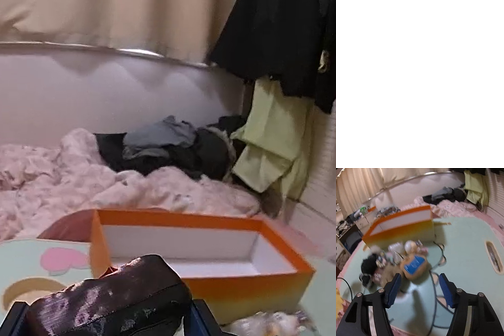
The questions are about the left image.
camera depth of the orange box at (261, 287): 28.5 centimetres.
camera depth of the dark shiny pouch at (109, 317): 8.6 centimetres.
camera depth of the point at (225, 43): 138.7 centimetres.
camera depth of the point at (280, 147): 117.2 centimetres.
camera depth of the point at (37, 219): 69.5 centimetres.
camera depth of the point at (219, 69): 159.3 centimetres.
